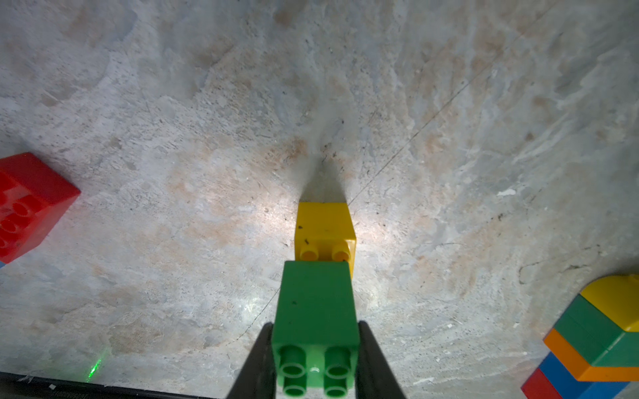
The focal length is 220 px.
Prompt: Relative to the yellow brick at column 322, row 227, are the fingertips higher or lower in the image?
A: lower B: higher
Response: A: lower

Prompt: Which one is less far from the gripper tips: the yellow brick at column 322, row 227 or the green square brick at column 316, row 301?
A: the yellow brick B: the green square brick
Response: B: the green square brick

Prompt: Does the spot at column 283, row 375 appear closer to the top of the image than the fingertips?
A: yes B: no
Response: B: no

